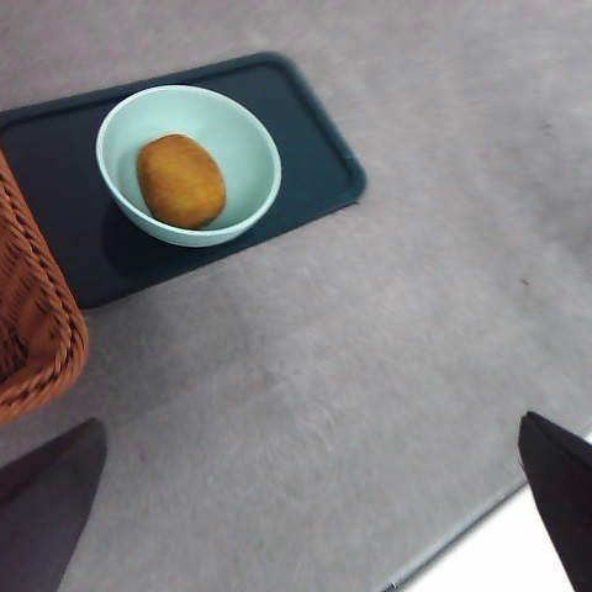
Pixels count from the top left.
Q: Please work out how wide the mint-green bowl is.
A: Roughly 12.7 cm
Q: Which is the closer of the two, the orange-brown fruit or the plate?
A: The orange-brown fruit
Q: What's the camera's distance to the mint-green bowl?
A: Roughly 42.3 cm
